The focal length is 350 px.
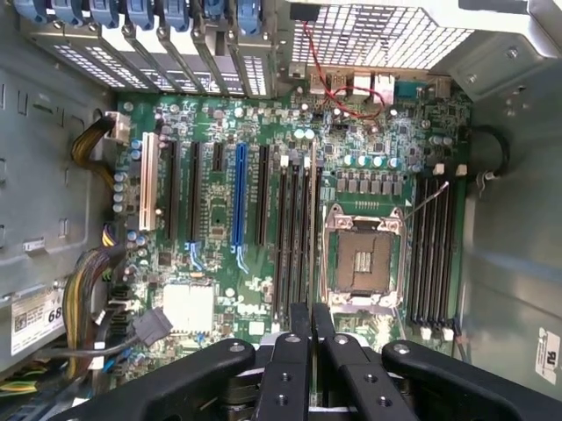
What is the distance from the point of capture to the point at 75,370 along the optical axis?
0.246 metres

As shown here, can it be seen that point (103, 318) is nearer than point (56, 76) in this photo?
No

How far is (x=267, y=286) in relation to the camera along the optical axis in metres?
0.317

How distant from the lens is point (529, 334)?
9.30 inches

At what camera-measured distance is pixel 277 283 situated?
31.5 centimetres

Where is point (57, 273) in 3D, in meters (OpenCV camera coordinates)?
(-0.162, 0.043, 0.250)

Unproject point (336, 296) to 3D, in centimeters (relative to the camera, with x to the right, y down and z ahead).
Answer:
(5.2, 7.5, 31.5)

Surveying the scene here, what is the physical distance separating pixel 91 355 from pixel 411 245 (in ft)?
0.892

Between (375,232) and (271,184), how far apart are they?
0.341ft

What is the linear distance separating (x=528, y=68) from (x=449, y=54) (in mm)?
54

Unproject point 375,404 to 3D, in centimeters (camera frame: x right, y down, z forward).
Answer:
(2.1, 4.1, 7.4)

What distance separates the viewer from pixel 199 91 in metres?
0.301

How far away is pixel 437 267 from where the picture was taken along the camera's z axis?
317 millimetres

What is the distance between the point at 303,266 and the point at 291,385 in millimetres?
235

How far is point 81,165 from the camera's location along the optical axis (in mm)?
256

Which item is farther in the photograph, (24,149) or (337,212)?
(337,212)

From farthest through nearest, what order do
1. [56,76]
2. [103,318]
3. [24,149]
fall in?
1. [103,318]
2. [56,76]
3. [24,149]

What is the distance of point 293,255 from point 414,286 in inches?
4.54

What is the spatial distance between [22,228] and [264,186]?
17.9 cm

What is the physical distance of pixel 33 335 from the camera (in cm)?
22.9

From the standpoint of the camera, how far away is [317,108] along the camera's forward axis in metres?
0.309

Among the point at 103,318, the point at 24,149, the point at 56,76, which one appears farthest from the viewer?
the point at 103,318

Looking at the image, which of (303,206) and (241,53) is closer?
(241,53)
